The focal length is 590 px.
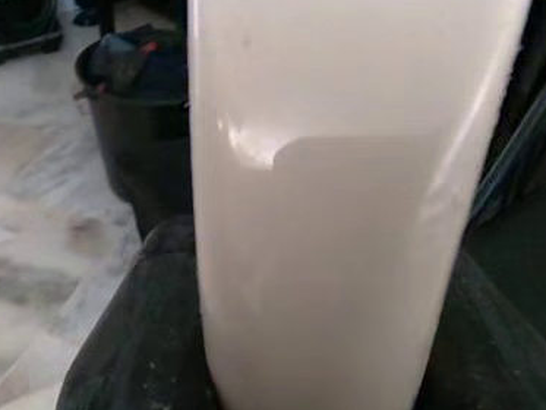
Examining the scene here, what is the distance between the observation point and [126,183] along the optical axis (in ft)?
2.859

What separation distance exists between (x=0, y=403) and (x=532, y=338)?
0.940 metres

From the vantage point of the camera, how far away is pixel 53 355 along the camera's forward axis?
3.007 ft

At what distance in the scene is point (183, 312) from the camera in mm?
61

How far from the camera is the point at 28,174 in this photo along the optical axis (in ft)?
4.104

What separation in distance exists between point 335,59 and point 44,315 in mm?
1009

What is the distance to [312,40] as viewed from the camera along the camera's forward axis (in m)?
0.070

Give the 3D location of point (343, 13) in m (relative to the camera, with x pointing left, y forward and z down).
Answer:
(-0.008, 0.068, -0.021)

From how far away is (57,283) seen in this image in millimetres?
1030

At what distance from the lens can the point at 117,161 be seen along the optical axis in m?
0.897

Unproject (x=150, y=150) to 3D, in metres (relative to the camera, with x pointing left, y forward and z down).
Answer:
(0.190, 0.914, -0.084)

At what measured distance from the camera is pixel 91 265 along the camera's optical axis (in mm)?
1067

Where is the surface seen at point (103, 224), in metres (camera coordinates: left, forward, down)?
(0.336, 1.153, 0.039)

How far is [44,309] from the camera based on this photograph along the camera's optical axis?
983 millimetres
